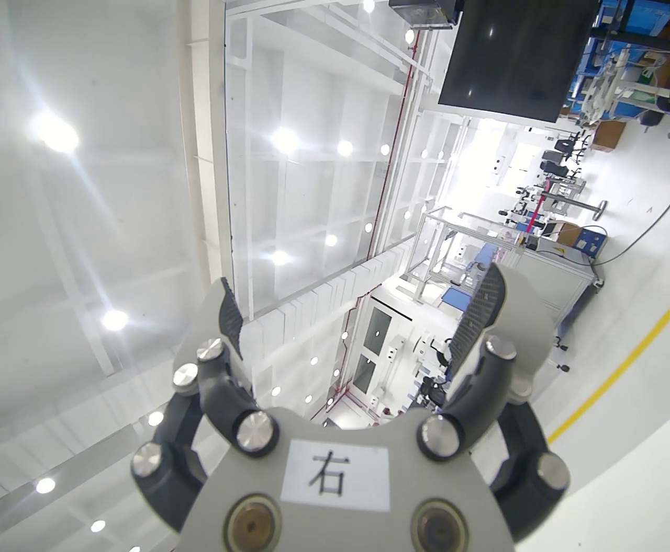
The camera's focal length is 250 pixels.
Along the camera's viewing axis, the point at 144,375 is 9.6 ft out.
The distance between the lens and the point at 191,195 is 9.8 ft.
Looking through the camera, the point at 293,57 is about 10.4 ft away.
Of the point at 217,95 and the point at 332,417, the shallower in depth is the point at 217,95.
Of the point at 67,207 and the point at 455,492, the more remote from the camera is the point at 67,207.
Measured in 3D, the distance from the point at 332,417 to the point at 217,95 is 25.5 ft.
